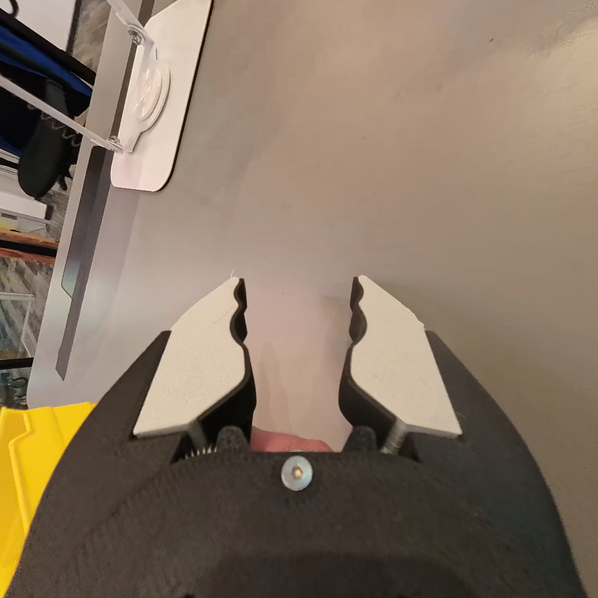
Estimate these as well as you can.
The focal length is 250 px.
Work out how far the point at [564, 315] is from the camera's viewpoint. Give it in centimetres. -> 10.5cm, roughly.
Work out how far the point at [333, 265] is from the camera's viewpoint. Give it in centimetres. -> 16.5cm, roughly.
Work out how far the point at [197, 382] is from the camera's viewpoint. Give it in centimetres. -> 7.1cm, roughly.
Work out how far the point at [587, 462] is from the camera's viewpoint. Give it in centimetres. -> 9.8cm, roughly.
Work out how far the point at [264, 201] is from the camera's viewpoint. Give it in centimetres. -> 20.3cm, roughly.
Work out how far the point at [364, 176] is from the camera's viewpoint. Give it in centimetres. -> 15.9cm, roughly.
